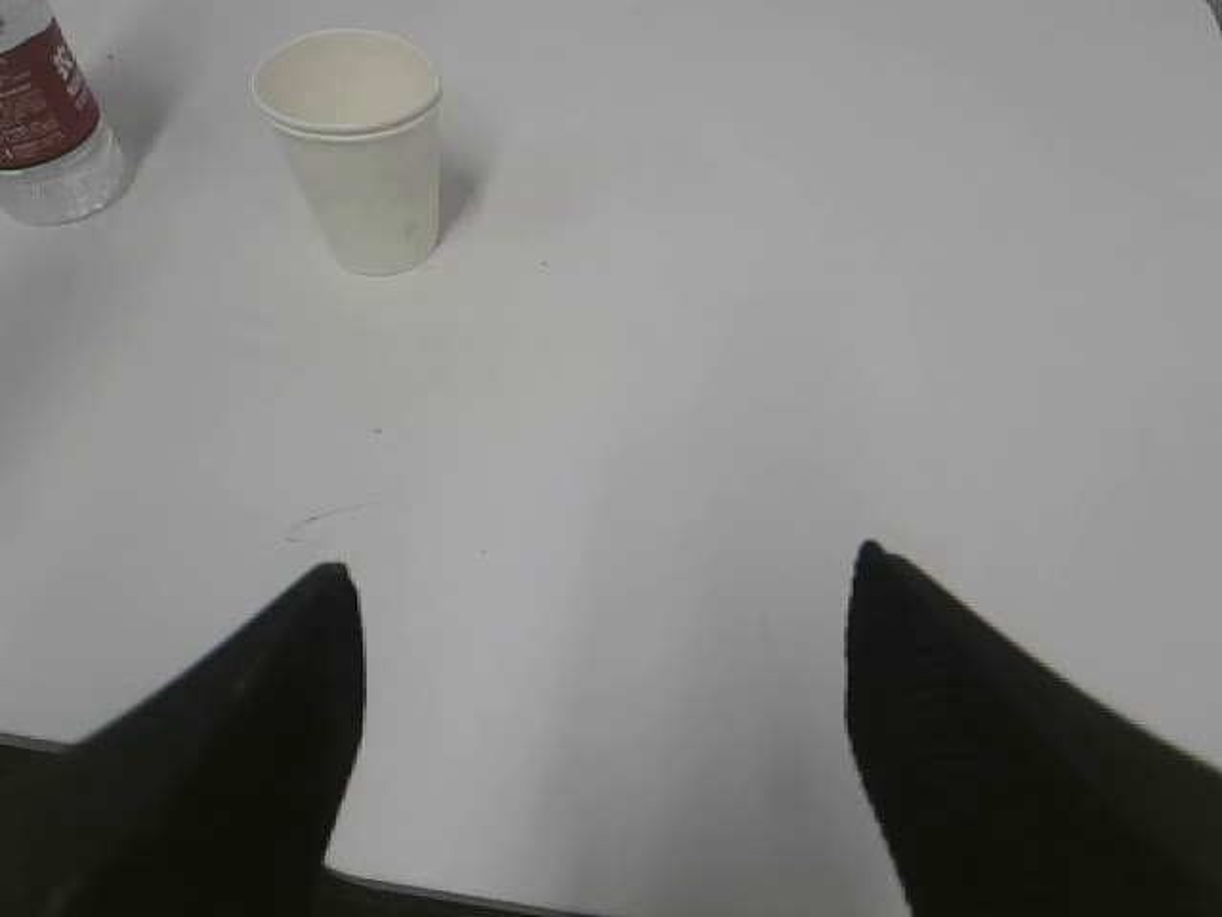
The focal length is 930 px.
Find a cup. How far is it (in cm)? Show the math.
Position in the image: (361, 155)
Endpoints: (298, 181), (440, 110)
Span in the image = √((440 - 298)² + (181 - 110)²) = 159 px
Actual span ≈ 6.7 cm
Distance from the camera = focal length × actual span / span in the image = 930 × 6.7 / 159 = 39.2 cm
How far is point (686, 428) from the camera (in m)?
0.41
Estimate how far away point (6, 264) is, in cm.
44.9
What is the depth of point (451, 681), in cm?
33.7
